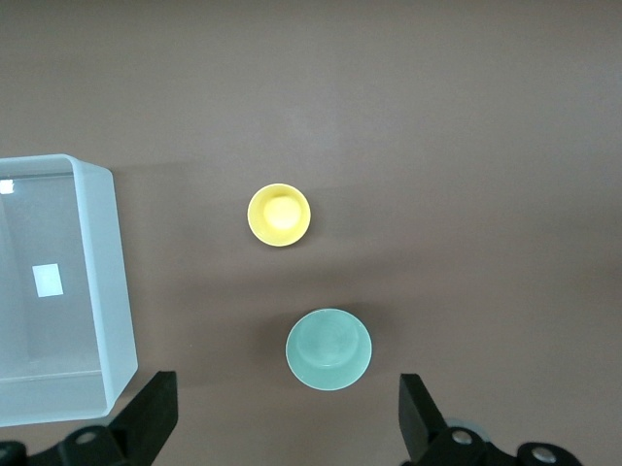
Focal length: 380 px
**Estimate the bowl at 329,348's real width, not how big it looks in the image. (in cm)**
12.4 centimeters or so.

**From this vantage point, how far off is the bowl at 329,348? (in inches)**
22.3 inches.

